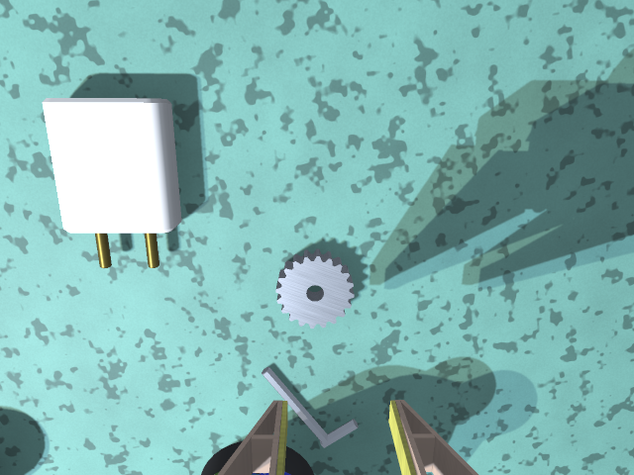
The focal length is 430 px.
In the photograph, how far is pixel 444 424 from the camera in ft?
0.680

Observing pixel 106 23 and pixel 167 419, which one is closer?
pixel 106 23

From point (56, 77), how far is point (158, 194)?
0.059m

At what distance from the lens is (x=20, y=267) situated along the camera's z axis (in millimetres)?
181

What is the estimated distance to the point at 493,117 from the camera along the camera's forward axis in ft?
0.549

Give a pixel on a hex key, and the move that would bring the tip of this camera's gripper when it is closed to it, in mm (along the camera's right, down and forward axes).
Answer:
[306,415], offset (-12, 26, 59)

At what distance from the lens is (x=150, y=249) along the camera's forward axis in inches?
6.62

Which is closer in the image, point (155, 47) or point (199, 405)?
point (155, 47)

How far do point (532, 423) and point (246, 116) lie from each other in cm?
19.3

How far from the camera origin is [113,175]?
6.04 inches

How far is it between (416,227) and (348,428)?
10.0 cm

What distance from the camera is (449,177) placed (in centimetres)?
17.4

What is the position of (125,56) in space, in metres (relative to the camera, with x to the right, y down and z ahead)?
(-0.070, -0.066, 0.159)

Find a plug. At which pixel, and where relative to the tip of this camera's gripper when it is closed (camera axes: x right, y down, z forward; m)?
[115,168], offset (-0.078, -0.081, 0.012)

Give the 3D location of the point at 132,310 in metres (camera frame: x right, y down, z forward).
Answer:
(-0.080, 0.032, 0.187)

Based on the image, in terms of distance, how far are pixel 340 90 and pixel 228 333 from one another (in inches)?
4.45

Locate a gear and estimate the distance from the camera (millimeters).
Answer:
(320, 300), 177 millimeters

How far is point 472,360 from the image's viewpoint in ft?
0.648

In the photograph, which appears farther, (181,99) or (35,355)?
(35,355)

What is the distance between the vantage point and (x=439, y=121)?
0.549 feet
